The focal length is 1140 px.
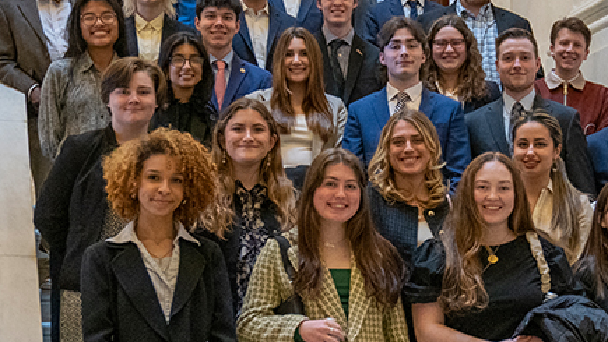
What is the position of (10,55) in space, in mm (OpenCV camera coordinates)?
(-1440, -571, 5764)

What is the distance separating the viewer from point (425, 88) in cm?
489

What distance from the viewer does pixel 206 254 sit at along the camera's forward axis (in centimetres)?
364

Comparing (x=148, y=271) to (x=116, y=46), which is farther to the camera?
(x=116, y=46)

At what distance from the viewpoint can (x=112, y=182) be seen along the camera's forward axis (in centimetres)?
368

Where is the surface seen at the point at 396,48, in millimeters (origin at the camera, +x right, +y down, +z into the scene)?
(407, -543, 5019)

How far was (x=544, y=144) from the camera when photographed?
4320mm

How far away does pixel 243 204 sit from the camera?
4.10 metres

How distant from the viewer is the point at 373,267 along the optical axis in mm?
3668

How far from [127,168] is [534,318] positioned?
1365 millimetres

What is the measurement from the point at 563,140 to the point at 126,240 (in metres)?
2.10

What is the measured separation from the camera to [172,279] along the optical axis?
3.57m

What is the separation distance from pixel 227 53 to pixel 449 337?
7.35ft

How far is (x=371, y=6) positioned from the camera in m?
6.44

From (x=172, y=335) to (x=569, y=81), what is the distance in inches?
115

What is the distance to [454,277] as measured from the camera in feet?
11.9

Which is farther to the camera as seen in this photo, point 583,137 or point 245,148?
point 583,137

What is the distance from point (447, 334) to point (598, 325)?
0.47 m

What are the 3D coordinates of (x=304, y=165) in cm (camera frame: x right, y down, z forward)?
(0, -2, 462)

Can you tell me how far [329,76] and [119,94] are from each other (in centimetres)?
159

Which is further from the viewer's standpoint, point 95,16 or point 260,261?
point 95,16
